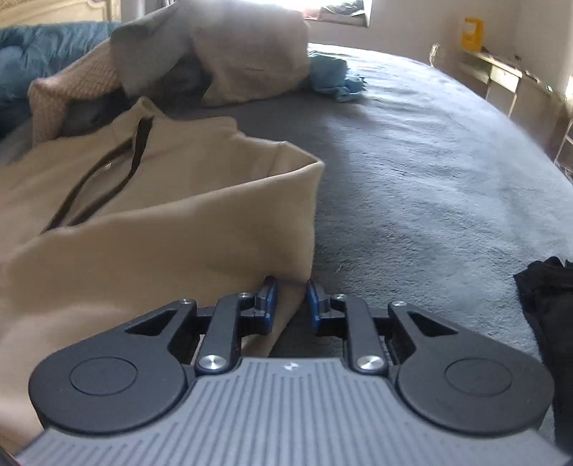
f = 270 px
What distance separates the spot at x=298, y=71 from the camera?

about 39.7 centimetres

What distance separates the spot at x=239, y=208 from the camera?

about 14.5 centimetres

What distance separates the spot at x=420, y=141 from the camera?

about 32.9 centimetres

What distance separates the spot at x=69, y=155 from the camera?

about 25.5 centimetres

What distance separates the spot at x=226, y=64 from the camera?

about 35.2 centimetres

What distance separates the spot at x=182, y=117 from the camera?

about 36.2 centimetres

